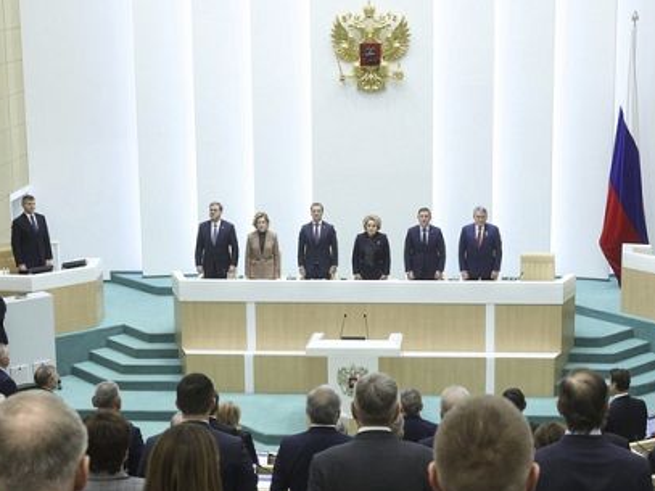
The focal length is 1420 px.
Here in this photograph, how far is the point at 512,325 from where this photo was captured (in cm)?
1495

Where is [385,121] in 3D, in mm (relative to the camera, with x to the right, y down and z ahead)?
(760, -1622, 18631)

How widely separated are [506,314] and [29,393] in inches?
488

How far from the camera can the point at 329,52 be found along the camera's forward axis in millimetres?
18566

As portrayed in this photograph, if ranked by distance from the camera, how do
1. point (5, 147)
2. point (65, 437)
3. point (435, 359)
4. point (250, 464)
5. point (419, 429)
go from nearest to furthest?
1. point (65, 437)
2. point (250, 464)
3. point (419, 429)
4. point (435, 359)
5. point (5, 147)

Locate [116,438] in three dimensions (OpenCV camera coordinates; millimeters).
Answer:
(-691, 633, 4692)

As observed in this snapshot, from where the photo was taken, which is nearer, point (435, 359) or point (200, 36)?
point (435, 359)

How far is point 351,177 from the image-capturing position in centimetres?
1875

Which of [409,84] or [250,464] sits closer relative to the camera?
[250,464]

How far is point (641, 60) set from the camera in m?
18.4

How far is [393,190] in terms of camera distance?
1870cm

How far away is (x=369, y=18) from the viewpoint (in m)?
18.4

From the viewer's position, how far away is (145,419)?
14.7 m

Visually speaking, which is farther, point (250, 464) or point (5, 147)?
point (5, 147)

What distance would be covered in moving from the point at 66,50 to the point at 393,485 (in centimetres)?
1454

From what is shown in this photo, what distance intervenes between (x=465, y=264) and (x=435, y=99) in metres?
3.89

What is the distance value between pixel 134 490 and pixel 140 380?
1098 cm

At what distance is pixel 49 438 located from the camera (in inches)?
107

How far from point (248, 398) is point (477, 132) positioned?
5.67 m

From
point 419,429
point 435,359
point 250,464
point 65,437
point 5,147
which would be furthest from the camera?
point 5,147

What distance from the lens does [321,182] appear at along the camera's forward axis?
1880 centimetres

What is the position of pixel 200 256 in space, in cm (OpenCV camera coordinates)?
(-140, 12, 1572)

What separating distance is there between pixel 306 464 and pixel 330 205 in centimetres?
1180
